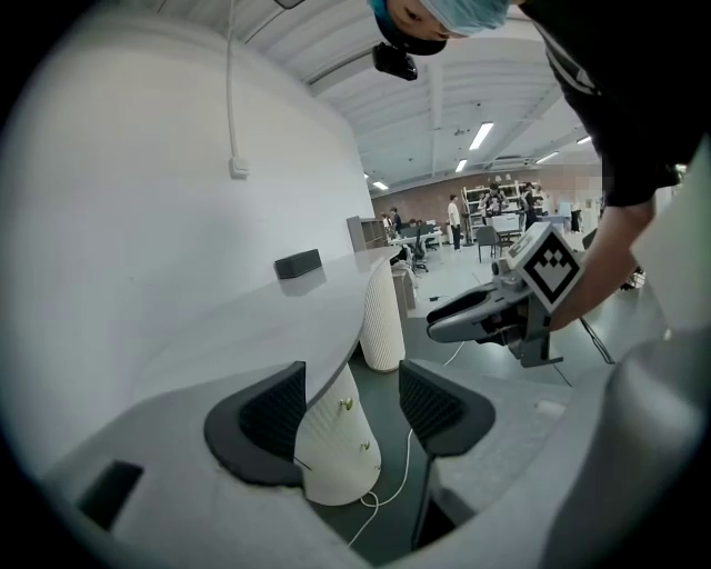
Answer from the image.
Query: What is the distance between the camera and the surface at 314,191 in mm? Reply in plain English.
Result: It's about 1140 mm away.
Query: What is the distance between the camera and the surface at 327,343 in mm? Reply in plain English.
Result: It's about 222 mm away.
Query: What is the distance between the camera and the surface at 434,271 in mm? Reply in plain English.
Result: It's about 3517 mm away.
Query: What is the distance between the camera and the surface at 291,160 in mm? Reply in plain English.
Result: It's about 925 mm away.
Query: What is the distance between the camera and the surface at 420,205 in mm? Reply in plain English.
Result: It's about 5029 mm away.
